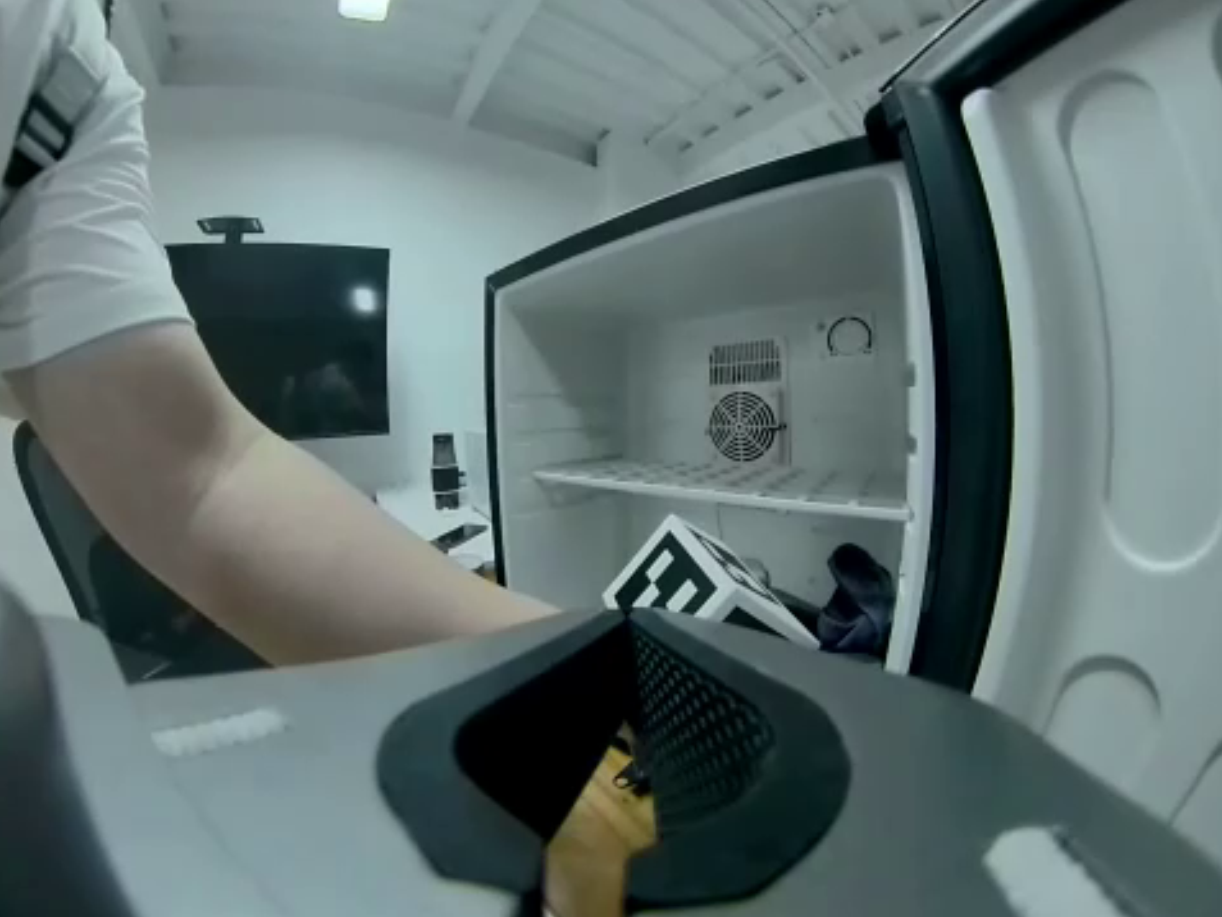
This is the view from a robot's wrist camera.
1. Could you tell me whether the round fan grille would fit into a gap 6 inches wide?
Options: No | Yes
Yes
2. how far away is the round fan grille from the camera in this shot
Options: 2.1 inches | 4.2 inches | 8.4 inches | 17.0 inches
17.0 inches
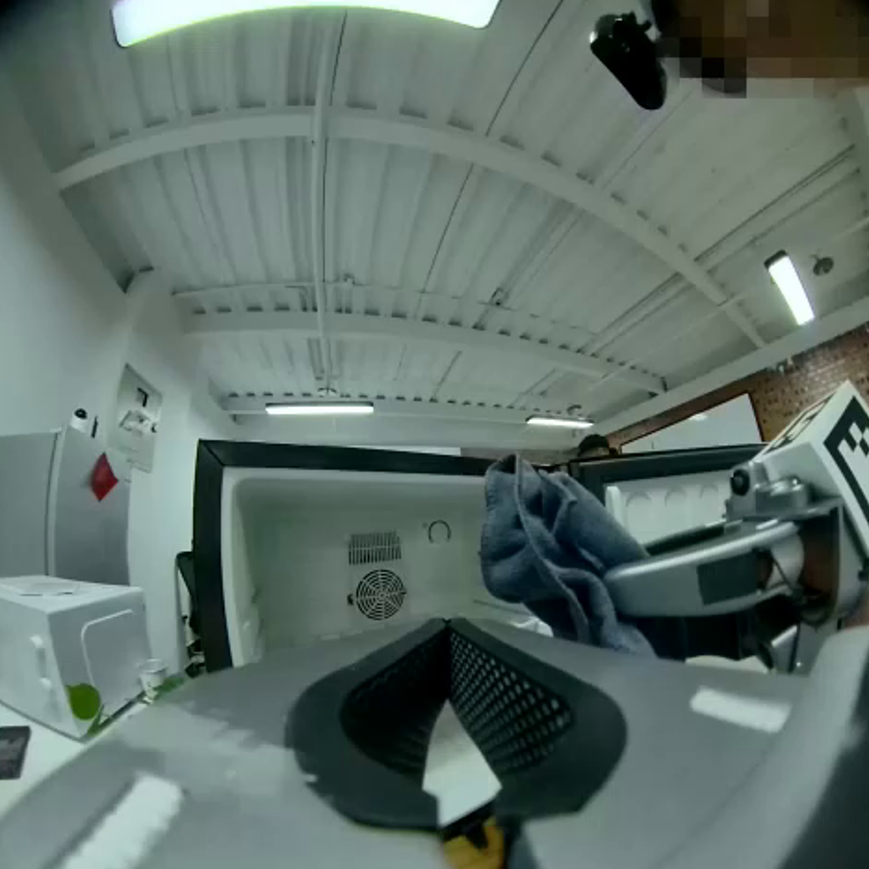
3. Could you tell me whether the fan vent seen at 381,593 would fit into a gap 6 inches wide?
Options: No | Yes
Yes
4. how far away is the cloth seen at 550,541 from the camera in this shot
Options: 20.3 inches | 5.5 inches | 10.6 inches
5.5 inches
